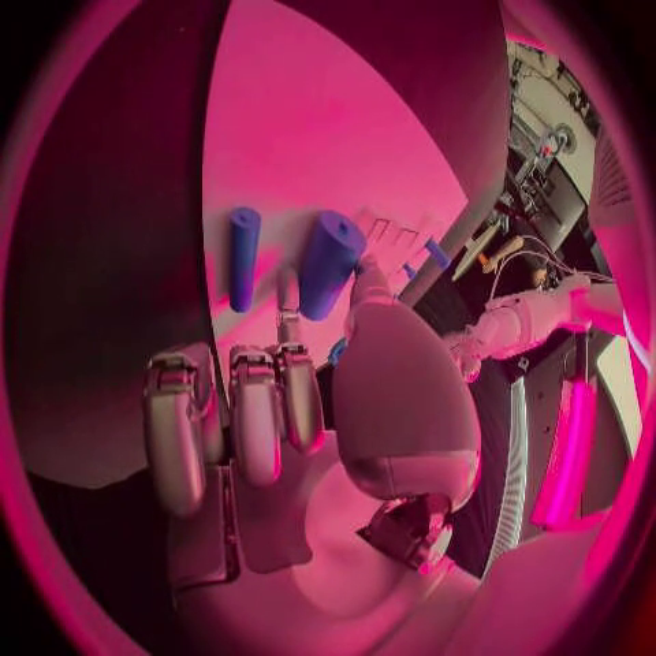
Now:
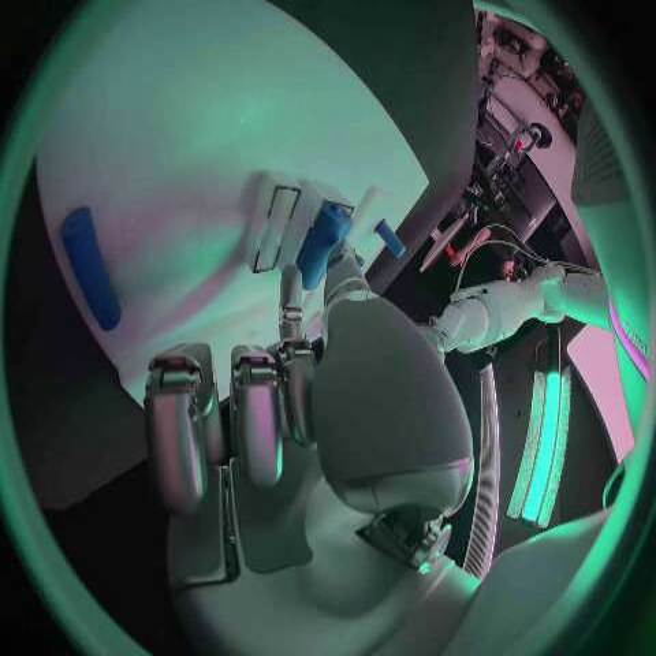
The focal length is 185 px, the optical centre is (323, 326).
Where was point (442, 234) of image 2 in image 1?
[474, 242]
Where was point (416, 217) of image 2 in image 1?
[455, 231]
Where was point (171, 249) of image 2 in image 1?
[290, 254]
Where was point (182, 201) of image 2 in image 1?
[308, 218]
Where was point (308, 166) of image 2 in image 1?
[388, 198]
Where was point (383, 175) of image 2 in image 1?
[435, 200]
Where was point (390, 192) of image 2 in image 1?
[438, 212]
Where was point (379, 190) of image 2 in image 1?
[430, 212]
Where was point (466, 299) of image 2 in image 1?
[500, 308]
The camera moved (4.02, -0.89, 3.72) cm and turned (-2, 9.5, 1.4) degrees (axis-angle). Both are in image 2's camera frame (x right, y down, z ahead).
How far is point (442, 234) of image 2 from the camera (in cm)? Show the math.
Same point in image 1: (474, 242)
Lens distortion: too large to triangulate
Depth by eye ≈ 132.4 cm
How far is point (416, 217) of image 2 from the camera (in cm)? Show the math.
Same point in image 1: (455, 231)
Lens distortion: too large to triangulate
Depth by eye ≈ 32.9 cm
